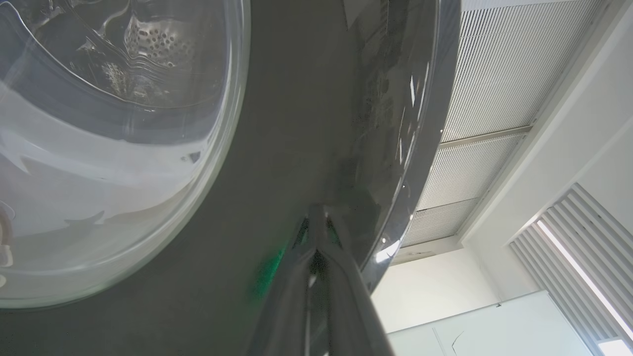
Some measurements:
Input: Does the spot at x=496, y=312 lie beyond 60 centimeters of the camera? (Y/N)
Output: Y
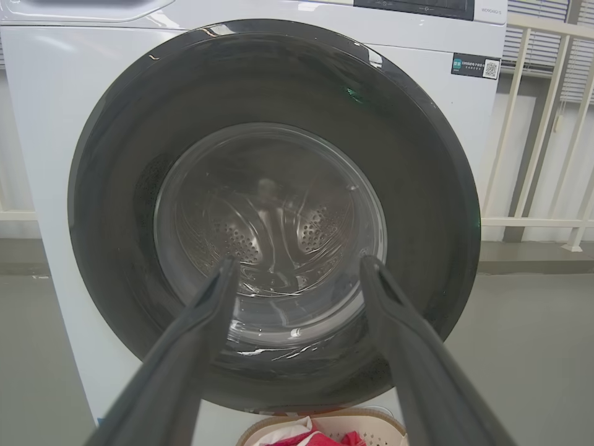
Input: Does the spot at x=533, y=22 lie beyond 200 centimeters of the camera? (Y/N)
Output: N
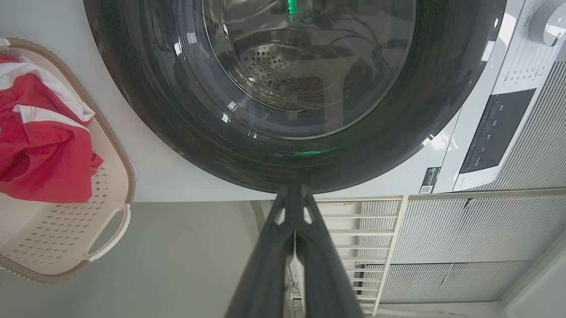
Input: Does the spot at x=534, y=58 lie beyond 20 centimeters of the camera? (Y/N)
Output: Y
